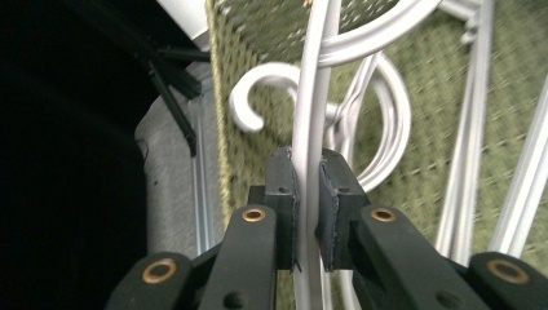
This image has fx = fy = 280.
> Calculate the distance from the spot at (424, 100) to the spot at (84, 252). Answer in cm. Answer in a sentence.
My estimate is 103.2 centimetres.
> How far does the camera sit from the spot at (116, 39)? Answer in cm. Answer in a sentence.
It's roughly 102.7 centimetres from the lens.
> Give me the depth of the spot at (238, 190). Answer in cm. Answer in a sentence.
It's about 18.0 centimetres away.
